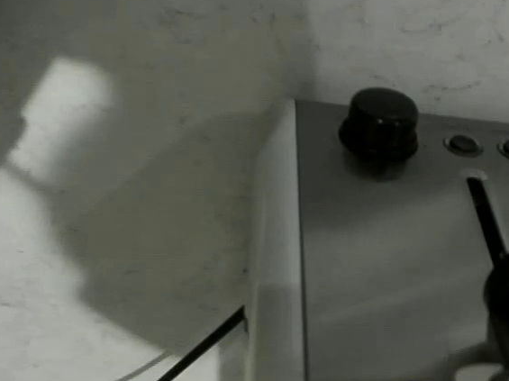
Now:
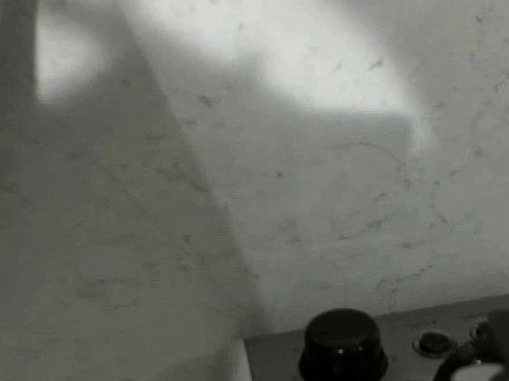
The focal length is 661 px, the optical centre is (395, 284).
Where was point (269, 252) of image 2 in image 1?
[334, 26]
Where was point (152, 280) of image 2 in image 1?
[224, 24]
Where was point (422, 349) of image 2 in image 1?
[451, 145]
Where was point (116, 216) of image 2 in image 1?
out of view
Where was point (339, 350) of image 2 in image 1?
[378, 120]
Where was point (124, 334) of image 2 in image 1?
[188, 71]
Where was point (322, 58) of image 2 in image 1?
out of view
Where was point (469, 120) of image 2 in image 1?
out of view
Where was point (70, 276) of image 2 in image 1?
out of view
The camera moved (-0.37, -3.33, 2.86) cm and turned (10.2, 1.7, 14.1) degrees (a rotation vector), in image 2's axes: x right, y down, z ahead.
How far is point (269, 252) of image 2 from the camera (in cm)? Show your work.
Match in image 1: (334, 26)
Lens distortion: small
Without the rotation = (334, 26) rotated by (-10.2, -1.7, -14.1) degrees = (273, 176)
Shift in y = 176 − 252 = -76 px
Pixels from centre = 176 − 284 = -108 px
Depth = (focal length × move down − pixels from centre × move ahead) / shift = (661 × (-3.33) − (-108) × 2.86) / (-76) = (-2201.13 − (-308.88)) / (-76) = -1892.25 / (-76) = 24.9 cm
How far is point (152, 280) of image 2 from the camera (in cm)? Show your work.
Match in image 1: (224, 24)
Lens distortion: small
Without the rotation = (224, 24) rotated by (-10.2, -1.7, -14.1) degrees = (169, 198)
Shift in y = 198 − 280 = -82 px
Pixels from centre = 198 − 284 = -86 px
Depth = (focal length × move down − pixels from centre × move ahead) / shift = (661 × (-3.33) − (-86) × 2.86) / (-82) = (-2201.13 − (-245.96)) / (-82) = -1955.17 / (-82) = 23.8 cm
